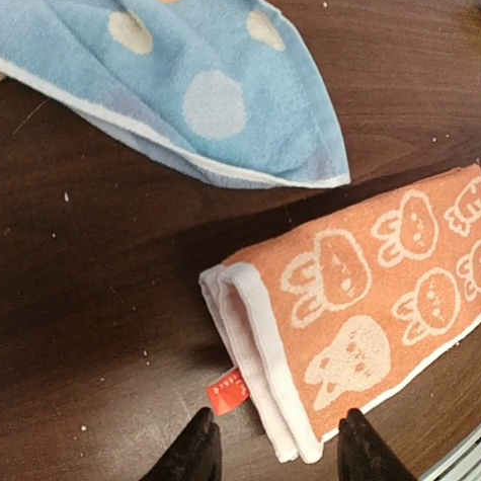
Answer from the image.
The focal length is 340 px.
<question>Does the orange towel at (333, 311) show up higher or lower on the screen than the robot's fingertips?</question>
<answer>higher</answer>
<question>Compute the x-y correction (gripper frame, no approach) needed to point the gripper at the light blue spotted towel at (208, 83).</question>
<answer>left by 0.041m / up by 0.099m</answer>
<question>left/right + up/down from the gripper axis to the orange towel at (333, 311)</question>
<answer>right by 0.030m / down by 0.020m</answer>
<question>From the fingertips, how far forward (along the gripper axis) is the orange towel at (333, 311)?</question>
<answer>0.090m</answer>
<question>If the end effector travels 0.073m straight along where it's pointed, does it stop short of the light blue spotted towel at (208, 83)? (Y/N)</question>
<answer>Y</answer>
